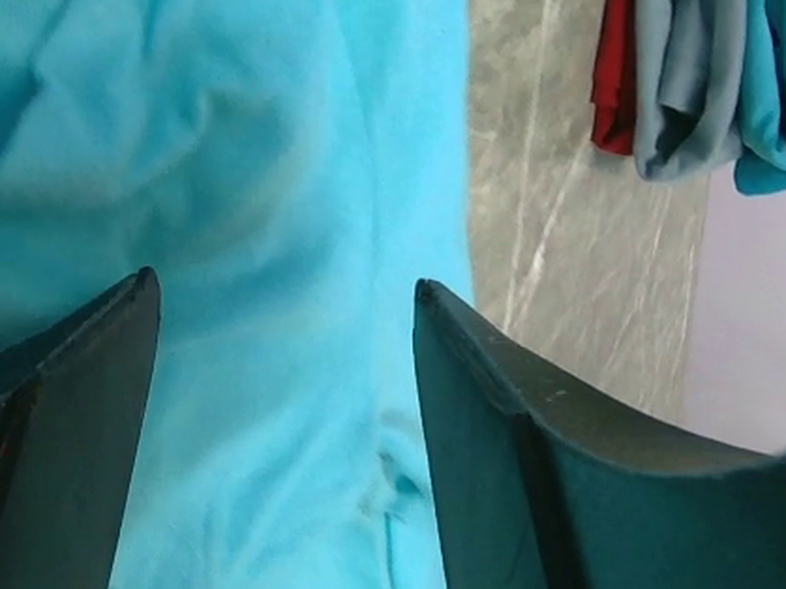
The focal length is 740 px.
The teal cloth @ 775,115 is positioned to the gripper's right.
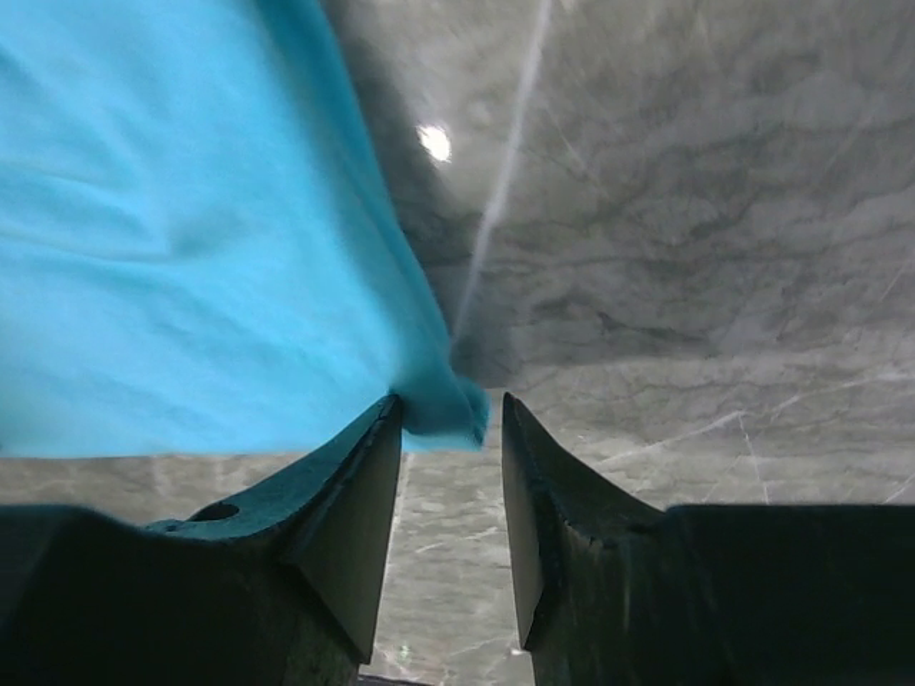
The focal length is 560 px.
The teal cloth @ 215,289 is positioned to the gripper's left.
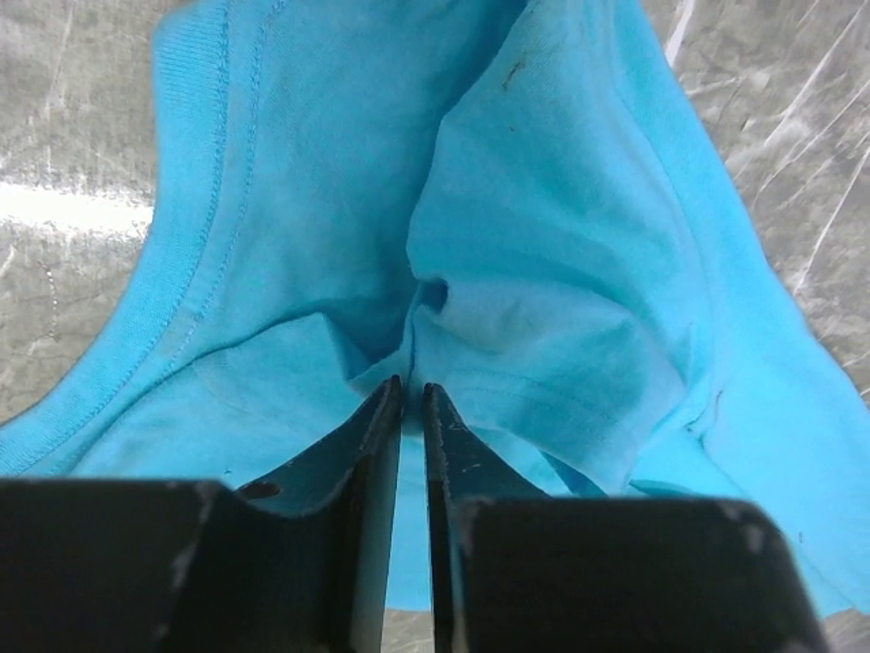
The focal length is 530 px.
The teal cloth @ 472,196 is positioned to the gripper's right.
